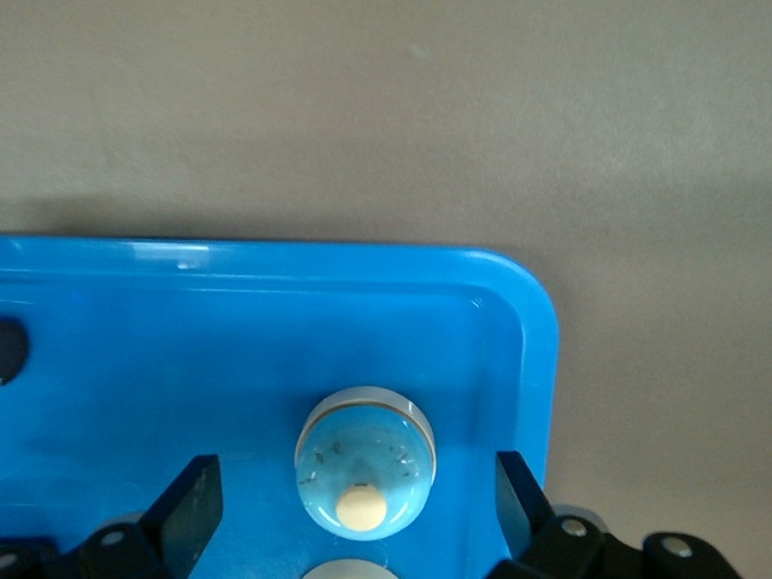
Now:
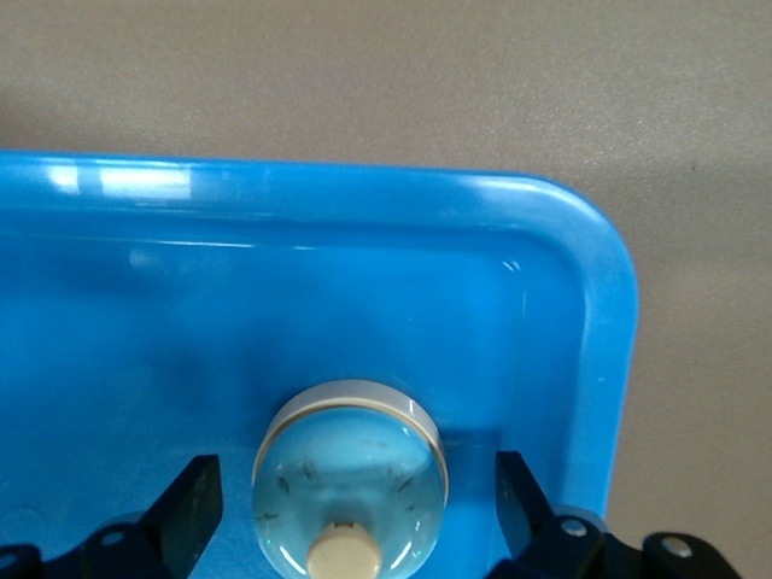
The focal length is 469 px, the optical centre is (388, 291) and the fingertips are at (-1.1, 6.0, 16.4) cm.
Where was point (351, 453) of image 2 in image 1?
[365, 437]
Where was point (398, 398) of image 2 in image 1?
[397, 399]
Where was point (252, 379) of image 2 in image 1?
[292, 386]
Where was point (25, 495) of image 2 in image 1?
[124, 472]
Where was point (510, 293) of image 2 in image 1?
[475, 323]
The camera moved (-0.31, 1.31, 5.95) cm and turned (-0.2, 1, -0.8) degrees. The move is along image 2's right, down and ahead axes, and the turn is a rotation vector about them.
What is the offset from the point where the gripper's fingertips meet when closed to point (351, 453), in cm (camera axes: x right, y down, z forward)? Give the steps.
Same point in image 1: (365, 437)
Lens distortion: small
Corrected for the turn = (365, 437) rotated by (0.2, -1, 0.8) degrees = (355, 435)
Shift in y = 435 - 453 = -18 px
Pixels from centre = 435 - 291 = 144 px
Depth = (focal length * move down - pixels from centre * move ahead) / shift = (469 * 1.31 - 144 * 5.95) / (-18) = (614.39 - 856.8) / (-18) = -242.41 / (-18) = 13.5 cm
Right of the camera = (x - centre x) * depth / focal length = (351 - 388) * 13.5 / 469 = -1.1 cm
Down from the camera = (y - centre y) * depth / focal length = (453 - 291) * 13.5 / 469 = 4.7 cm
Offset = (right, down, depth) - fingertips = (-1.1, 4.7, 13.5) - (-1.1, 6.0, 16.4) = (0.0, -1.3, -2.9) cm
Between the fingers? maybe
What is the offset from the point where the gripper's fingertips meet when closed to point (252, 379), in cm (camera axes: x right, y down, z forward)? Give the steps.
Same point in image 1: (292, 386)
Lens distortion: small
Corrected for the turn = (292, 386) rotated by (0.2, -1, 0.8) degrees = (282, 383)
Shift in x = 282 - 252 = 30 px
Pixels from centre = 282 - 388 = -106 px
Depth = (focal length * move right - pixels from centre * move ahead) / shift = (469 * (-0.31) - (-106) * 5.95) / 30 = (-145.39 - (-630.7)) / 30 = 485.31 / 30 = 16.2 cm
Right of the camera = (x - centre x) * depth / focal length = (252 - 388) * 16.2 / 469 = -4.7 cm
Down from the camera = (y - centre y) * depth / focal length = (379 - 291) * 16.2 / 469 = 3.0 cm
Offset = (right, down, depth) - fingertips = (-4.7, 3.0, 16.2) - (-1.1, 6.0, 16.4) = (-3.6, -3.0, -0.2) cm
Between the fingers? no
